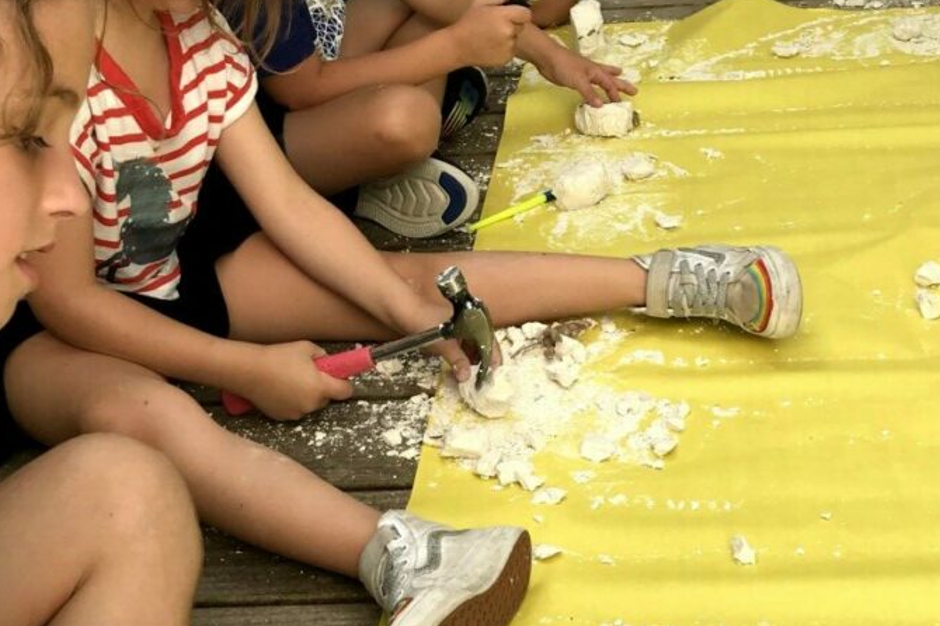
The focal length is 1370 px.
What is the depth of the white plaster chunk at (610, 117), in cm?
239.3
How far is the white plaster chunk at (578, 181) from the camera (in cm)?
220.1
